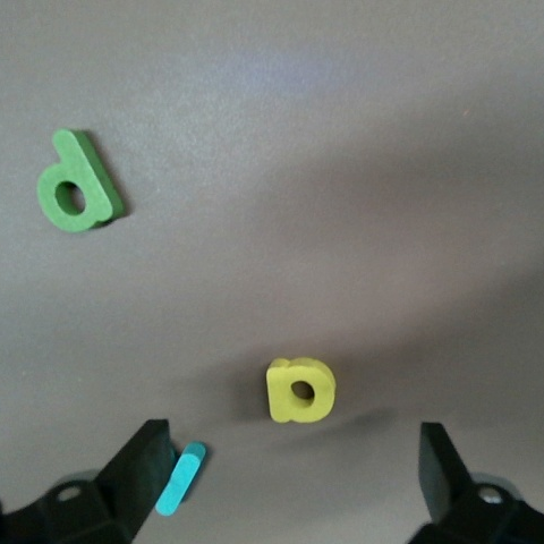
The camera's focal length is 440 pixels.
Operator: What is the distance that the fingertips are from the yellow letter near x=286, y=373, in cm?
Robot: Estimated at 2.3 cm.
